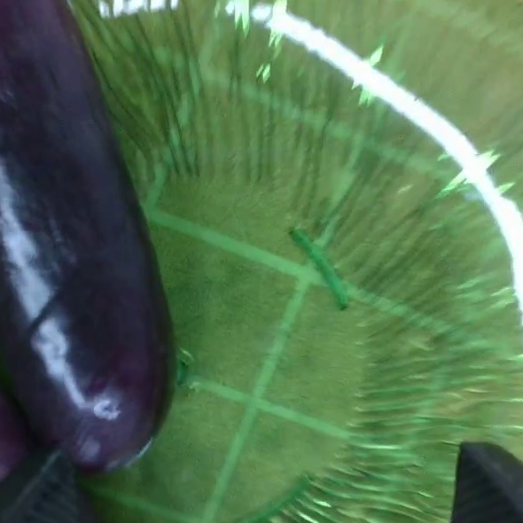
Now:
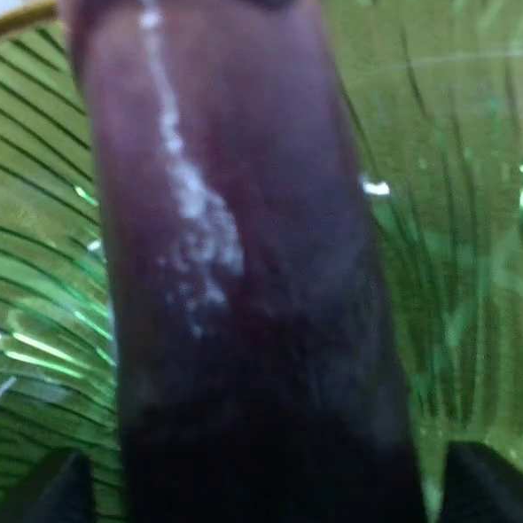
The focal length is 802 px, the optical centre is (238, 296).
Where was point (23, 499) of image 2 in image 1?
on the gripper
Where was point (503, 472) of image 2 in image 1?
on the gripper
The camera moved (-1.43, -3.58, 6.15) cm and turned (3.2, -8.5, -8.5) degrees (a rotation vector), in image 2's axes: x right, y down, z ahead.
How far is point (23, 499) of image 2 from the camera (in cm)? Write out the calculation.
In image 1: it moves with the camera, so can't triangulate
Depth by eye ≈ 9.8 cm
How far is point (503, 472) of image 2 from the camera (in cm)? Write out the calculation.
In image 1: it moves with the camera, so can't triangulate
Depth by eye ≈ 10.2 cm
